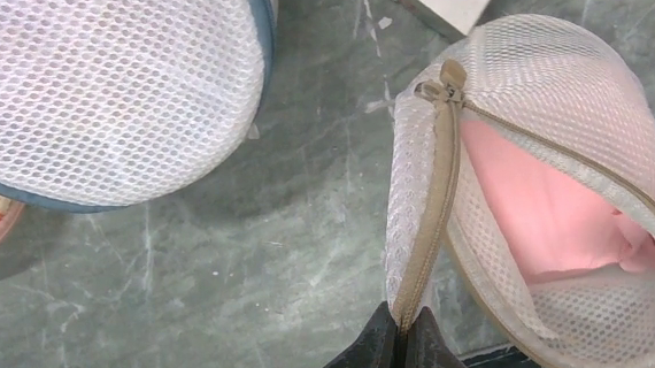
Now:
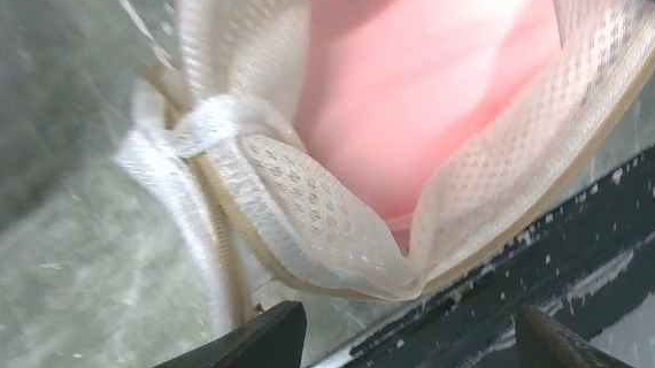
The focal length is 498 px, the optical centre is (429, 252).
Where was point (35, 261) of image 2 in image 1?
[269, 238]
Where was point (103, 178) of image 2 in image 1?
[331, 197]
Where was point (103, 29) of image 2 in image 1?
[368, 106]
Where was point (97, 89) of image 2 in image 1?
[349, 140]
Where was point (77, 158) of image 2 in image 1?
[321, 180]
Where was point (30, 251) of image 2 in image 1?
[269, 231]
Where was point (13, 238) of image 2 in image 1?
[263, 220]
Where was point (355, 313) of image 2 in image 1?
[457, 340]
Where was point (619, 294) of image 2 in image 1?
out of view
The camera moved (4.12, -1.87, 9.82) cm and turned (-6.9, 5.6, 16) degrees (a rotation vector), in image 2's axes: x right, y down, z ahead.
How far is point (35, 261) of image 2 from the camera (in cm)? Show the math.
Same point in image 1: (269, 238)
Lens distortion: too large to triangulate
Depth ≈ 23.9 cm
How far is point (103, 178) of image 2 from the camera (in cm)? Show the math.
Same point in image 1: (331, 197)
Lens distortion: small
Without the rotation = (331, 197) rotated by (6.9, -5.6, -16) degrees = (257, 171)
Disparity in x = 257 - 103 = 154 px
Pixels from centre = 257 - 429 = -172 px
Depth = (focal length · move right - pixels from centre · move ahead) / disparity = (498 · 4.12 - (-172) · 9.82) / 154 = (2051.76 - (-1689.04)) / 154 = 3740.8 / 154 = 24.3 cm
